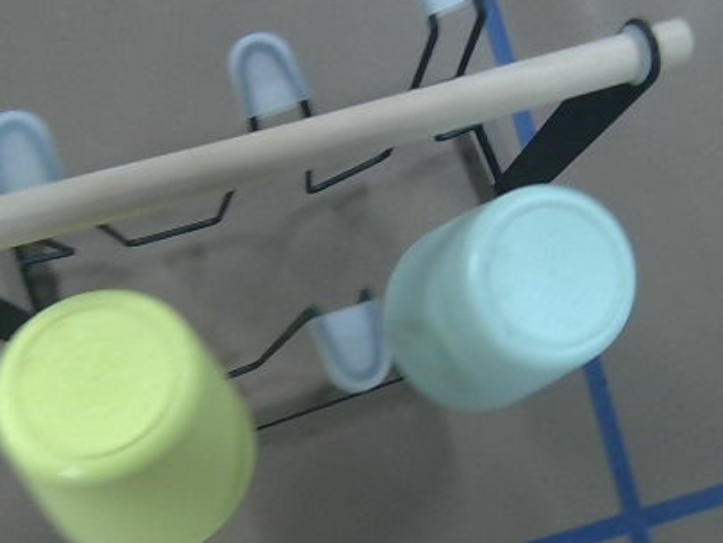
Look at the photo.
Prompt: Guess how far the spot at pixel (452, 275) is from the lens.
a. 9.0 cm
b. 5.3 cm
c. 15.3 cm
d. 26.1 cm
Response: d.

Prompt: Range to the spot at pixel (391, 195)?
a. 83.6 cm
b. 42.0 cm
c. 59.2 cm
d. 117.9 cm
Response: b.

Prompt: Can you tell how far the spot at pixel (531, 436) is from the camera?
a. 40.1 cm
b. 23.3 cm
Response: a.

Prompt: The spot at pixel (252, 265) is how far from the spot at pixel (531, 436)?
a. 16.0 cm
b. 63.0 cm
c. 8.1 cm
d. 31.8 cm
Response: a.

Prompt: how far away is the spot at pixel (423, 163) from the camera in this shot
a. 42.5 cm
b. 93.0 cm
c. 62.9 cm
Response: a.

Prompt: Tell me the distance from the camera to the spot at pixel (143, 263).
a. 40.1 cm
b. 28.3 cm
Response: a.

